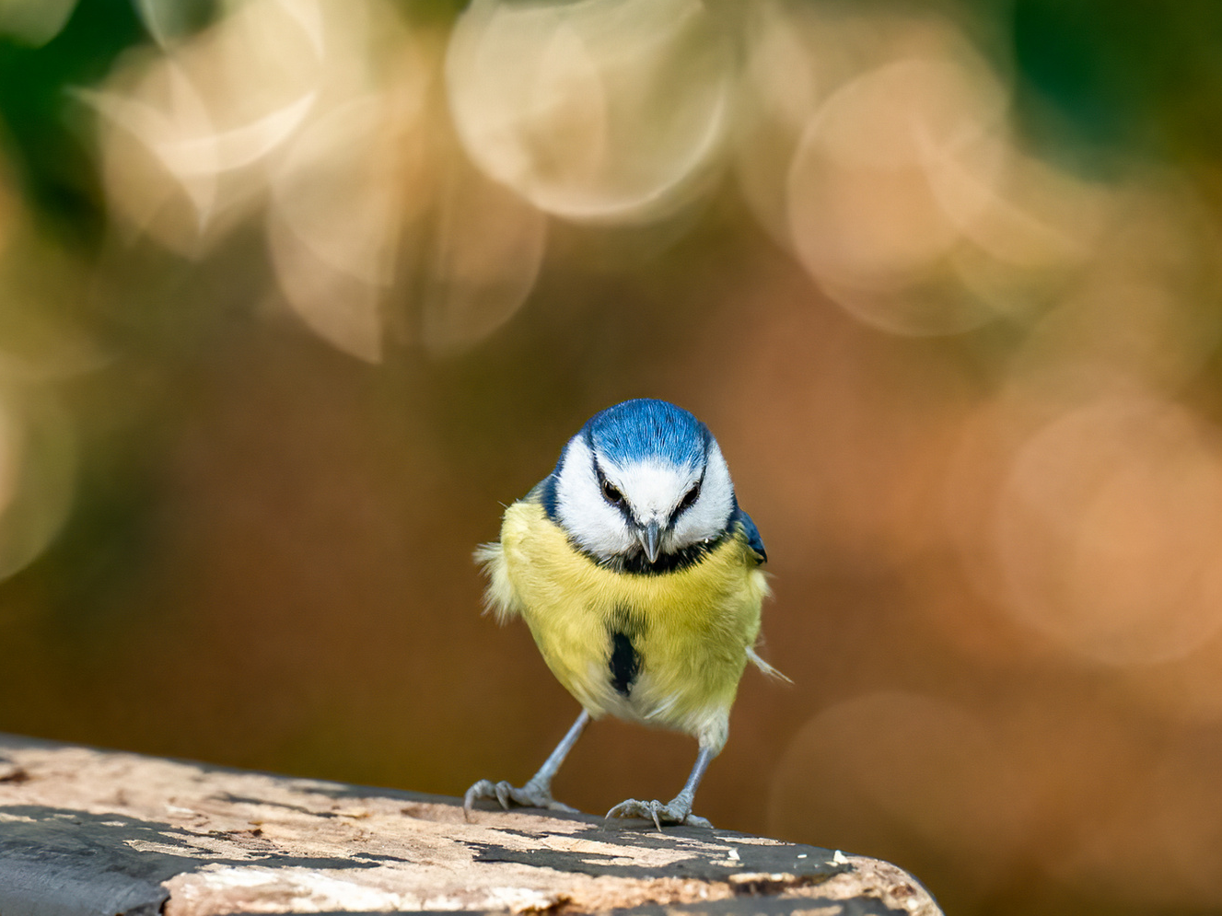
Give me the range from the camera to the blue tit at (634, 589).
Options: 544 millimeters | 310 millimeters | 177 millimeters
310 millimeters
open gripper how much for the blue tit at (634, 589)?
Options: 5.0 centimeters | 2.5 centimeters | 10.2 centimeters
5.0 centimeters
